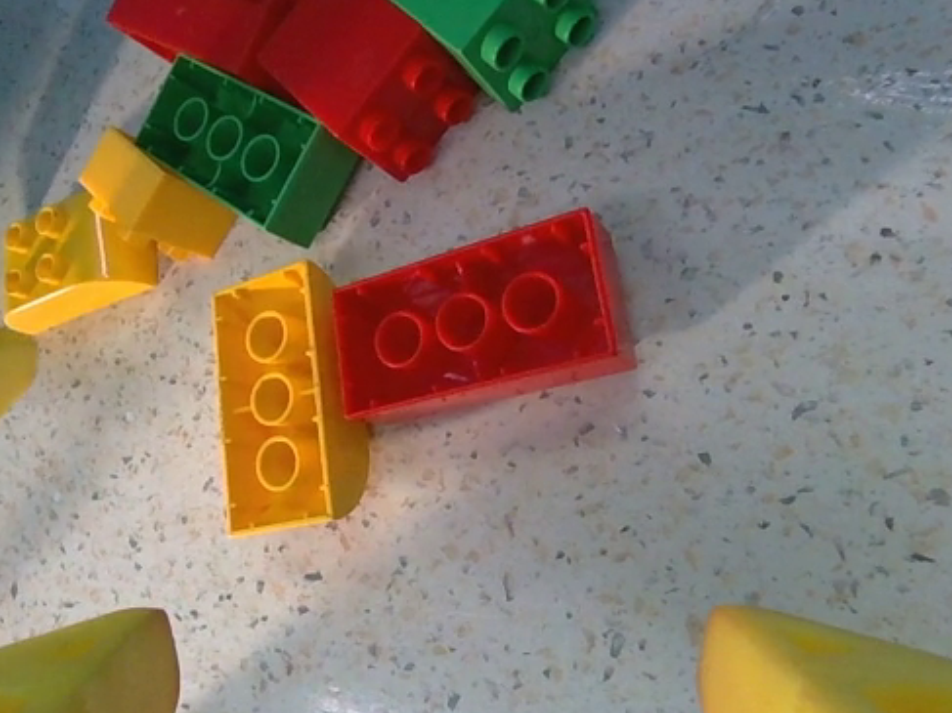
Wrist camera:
Q: If the image is cropped to the columns between its left edge and the yellow brick at x=276, y=399's center, is the upturned red brick at x=481, y=317's center inside the crop?
A: no
Q: Would the yellow brick at x=276, y=399 have to move leftward in the image to sit directly above or below the upturned red brick at x=481, y=317?
A: no
